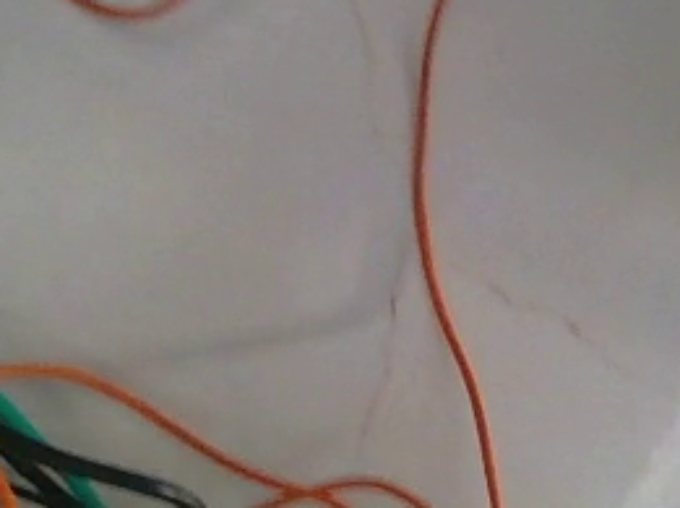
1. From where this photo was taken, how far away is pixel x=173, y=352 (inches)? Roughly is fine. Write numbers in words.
Seven inches.
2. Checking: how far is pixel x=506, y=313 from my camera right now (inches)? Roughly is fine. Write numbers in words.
Seven inches.
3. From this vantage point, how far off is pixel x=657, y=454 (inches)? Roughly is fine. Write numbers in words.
Eight inches.
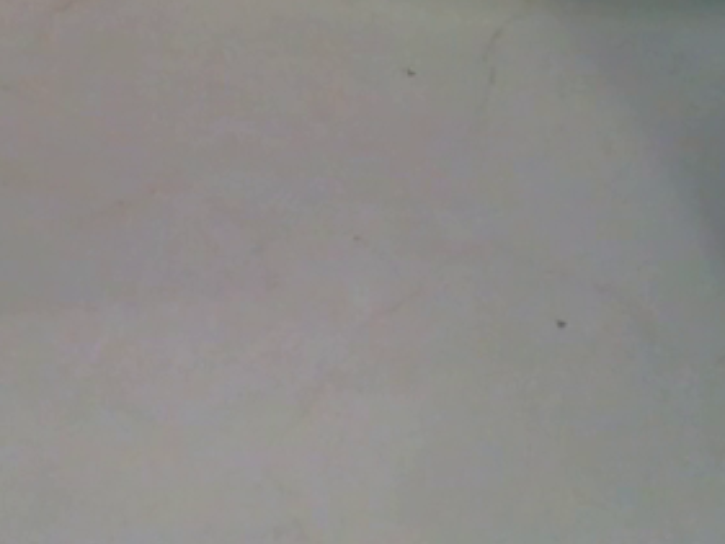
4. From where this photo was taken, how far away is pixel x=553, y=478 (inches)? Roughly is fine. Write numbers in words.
Fifteen inches.
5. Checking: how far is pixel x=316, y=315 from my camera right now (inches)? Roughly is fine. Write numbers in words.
Fourteen inches.
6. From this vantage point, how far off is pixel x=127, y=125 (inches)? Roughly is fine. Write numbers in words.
Thirteen inches.
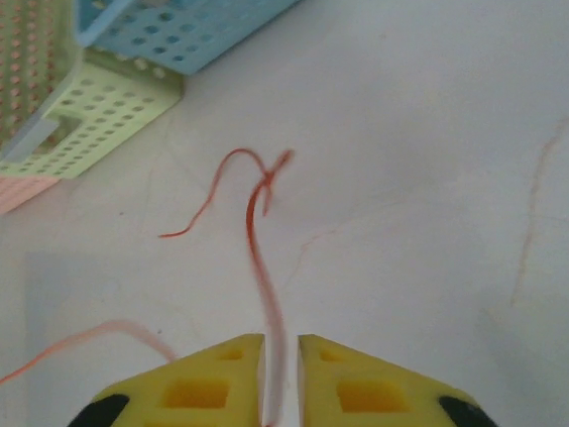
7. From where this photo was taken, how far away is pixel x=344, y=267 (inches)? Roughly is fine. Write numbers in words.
Eight inches.
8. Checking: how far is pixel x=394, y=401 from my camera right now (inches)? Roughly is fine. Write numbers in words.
Three inches.
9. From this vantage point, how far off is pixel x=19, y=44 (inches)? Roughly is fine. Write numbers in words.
Sixteen inches.
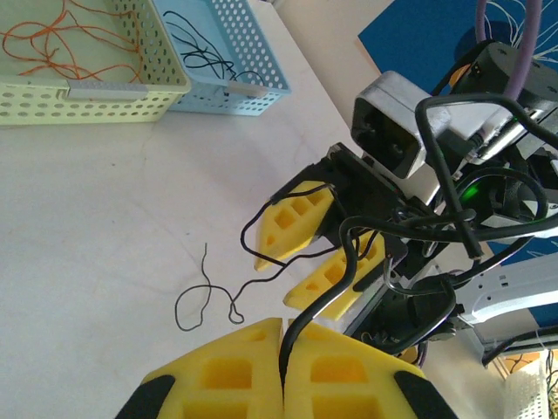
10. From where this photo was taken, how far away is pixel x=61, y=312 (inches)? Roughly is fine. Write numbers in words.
Twelve inches.
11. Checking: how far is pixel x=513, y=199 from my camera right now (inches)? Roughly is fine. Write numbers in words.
Ten inches.
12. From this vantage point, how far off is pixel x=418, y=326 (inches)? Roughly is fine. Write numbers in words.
Twenty-one inches.
